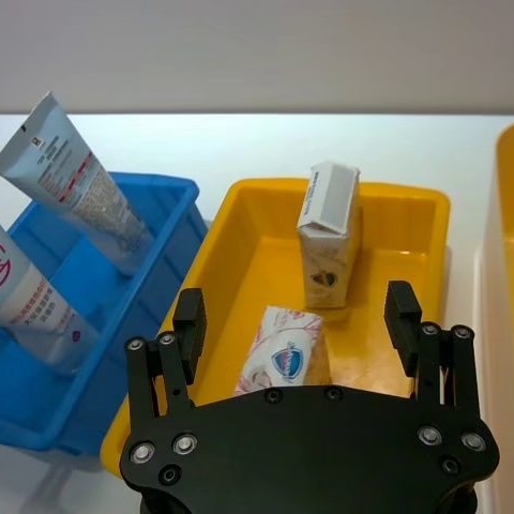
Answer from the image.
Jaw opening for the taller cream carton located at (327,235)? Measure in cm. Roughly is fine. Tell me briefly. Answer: The taller cream carton located at (327,235) is roughly 3 centimetres across.
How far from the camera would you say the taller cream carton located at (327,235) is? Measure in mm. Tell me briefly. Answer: The taller cream carton located at (327,235) lies at roughly 270 millimetres from the camera.
